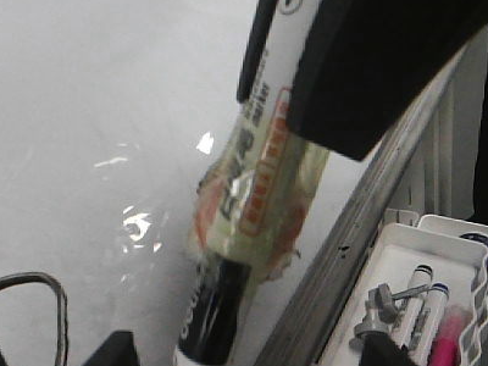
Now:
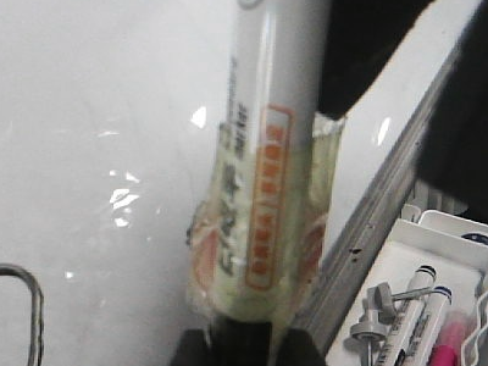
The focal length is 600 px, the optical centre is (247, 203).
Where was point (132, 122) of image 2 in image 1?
[136, 145]
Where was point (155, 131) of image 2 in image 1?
[157, 151]
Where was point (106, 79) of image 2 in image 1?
[112, 109]
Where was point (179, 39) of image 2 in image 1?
[174, 69]
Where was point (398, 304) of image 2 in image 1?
[398, 303]
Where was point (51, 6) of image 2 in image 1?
[61, 48]
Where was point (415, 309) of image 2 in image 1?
[414, 306]
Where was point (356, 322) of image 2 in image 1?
[359, 322]
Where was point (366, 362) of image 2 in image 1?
hidden
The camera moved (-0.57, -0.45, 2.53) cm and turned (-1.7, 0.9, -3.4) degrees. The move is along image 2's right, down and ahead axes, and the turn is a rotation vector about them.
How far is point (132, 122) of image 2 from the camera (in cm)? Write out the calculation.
Same point in image 1: (136, 145)
Lens distortion: small
With the camera's turn undone = (136, 145) rotated by (1.7, -0.9, 3.4) degrees = (130, 120)
Shift in x = 130 - 132 = -2 px, too small to triangulate
Estimated depth ≈ 20.1 cm
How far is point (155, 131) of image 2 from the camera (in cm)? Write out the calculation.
Same point in image 1: (157, 151)
Lens distortion: small
With the camera's turn undone = (157, 151) rotated by (1.7, -0.9, 3.4) degrees = (151, 127)
Shift in x = 151 - 155 = -4 px, too small to triangulate
Estimated depth ≈ 20.6 cm
